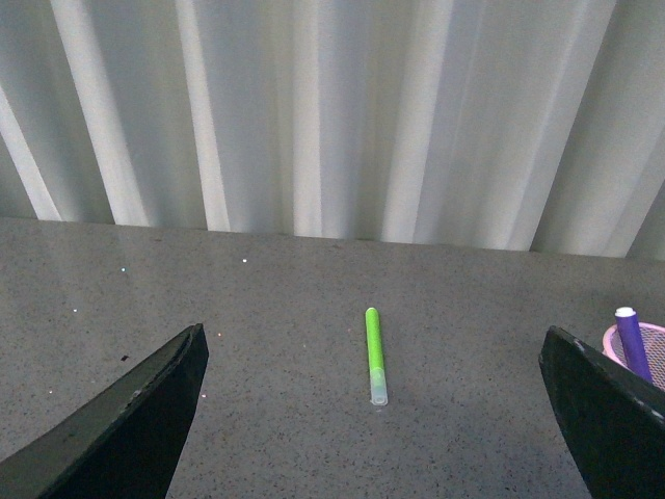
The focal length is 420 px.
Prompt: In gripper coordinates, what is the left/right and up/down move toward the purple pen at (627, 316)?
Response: 0.249m right / 0.156m down.

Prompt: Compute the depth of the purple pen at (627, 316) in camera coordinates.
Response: Around 0.358m.

